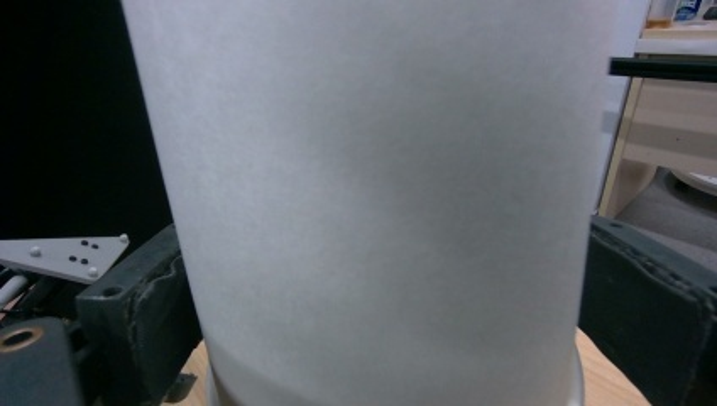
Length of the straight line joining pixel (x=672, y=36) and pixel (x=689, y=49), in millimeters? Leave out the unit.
76

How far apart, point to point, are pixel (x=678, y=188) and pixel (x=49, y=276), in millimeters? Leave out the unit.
2356

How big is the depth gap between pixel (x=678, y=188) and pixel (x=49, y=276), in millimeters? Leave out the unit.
1545

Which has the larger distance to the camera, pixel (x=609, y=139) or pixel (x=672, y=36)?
pixel (x=609, y=139)

